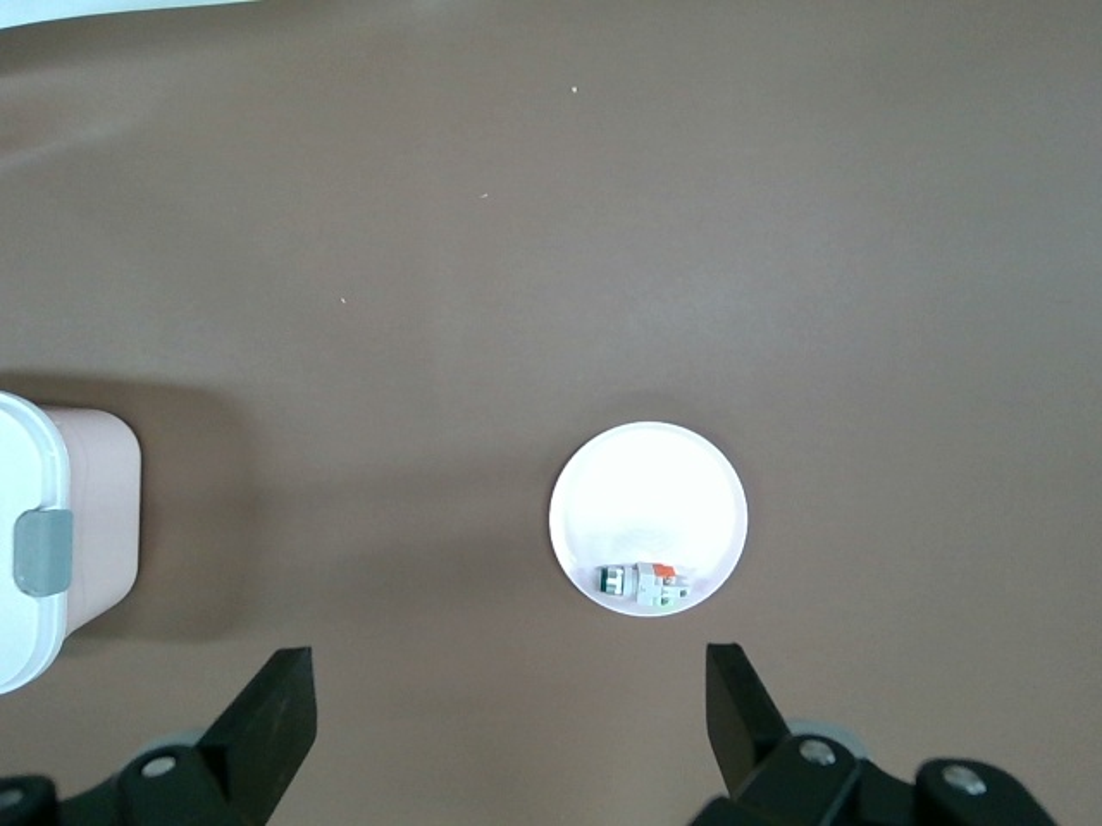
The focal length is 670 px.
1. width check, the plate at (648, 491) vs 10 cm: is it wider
yes
